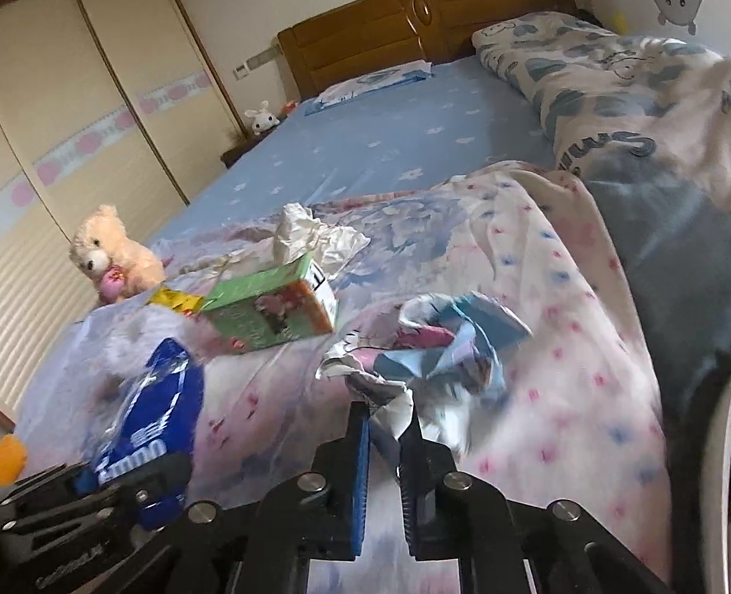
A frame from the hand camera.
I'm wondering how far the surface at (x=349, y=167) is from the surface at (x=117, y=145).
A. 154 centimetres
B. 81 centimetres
A
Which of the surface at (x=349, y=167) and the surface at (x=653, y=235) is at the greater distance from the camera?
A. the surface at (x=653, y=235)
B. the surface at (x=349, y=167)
B
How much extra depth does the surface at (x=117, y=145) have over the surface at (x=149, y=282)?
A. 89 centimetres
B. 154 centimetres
A
